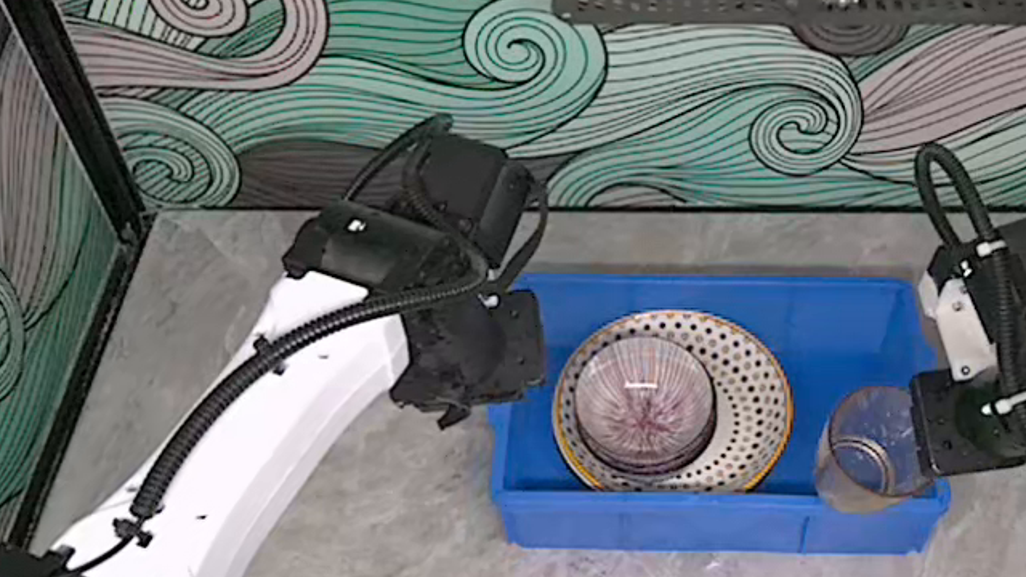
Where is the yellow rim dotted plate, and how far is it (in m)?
(752, 387), 1.037 m
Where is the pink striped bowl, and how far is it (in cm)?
(645, 401), 98.8 cm
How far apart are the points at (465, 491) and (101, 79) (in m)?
0.552
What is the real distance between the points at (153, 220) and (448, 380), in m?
0.662
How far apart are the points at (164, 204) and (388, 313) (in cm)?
81.5
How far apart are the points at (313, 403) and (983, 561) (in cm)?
64.7
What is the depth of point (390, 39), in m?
1.122
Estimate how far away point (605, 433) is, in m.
0.957
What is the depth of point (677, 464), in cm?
93.1
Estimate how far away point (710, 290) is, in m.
1.067
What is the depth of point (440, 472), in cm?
103.5
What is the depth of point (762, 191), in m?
1.261
